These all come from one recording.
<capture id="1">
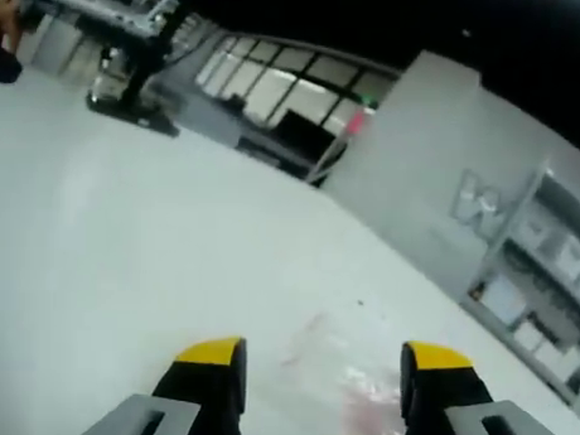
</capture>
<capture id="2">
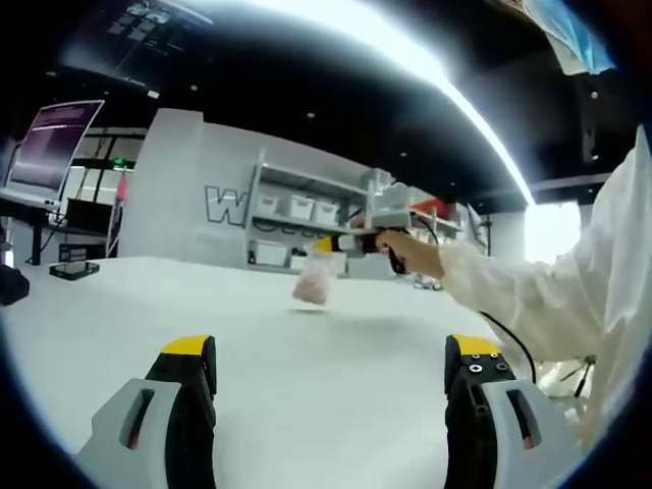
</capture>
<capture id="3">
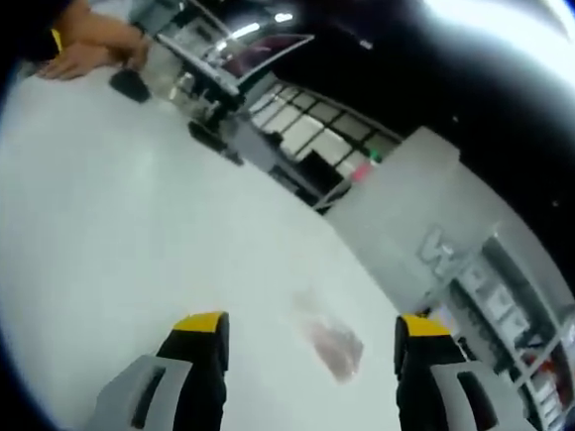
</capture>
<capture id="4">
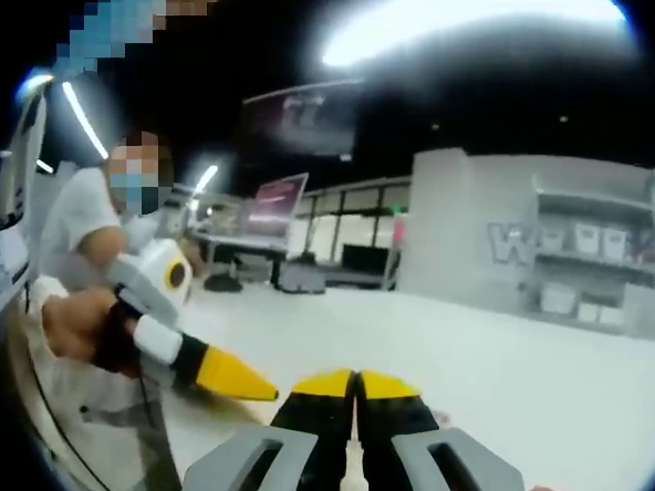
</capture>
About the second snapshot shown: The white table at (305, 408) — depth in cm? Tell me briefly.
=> 12.2 cm.
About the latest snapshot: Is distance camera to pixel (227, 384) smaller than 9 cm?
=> No
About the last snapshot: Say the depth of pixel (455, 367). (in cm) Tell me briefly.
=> The depth is 26.9 cm.
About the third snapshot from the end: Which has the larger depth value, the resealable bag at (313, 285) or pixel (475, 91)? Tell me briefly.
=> Probably pixel (475, 91).
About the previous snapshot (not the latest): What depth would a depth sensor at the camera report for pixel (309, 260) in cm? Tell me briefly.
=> Roughly 42.7 cm from the viewpoint.
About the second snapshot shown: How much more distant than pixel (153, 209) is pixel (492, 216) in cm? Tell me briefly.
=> I'd say 255.9 cm.
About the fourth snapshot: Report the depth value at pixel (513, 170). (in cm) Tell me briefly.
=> Around 264.5 cm.
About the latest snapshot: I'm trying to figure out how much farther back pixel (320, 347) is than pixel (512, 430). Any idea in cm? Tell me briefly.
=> That's about 19.4 cm.
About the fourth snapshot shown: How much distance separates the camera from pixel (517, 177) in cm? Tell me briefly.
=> About 260.4 cm from the camera.
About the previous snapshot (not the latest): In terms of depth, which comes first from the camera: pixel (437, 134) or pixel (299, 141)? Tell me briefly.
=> Going with pixel (437, 134).
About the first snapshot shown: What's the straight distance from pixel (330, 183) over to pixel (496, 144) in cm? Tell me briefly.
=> Straight line: 227.6 cm.
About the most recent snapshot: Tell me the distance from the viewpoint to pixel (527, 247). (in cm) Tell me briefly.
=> I'd estimate 240.8 cm.
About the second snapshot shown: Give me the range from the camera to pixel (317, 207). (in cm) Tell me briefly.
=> It's roughly 301.0 cm from the lens.
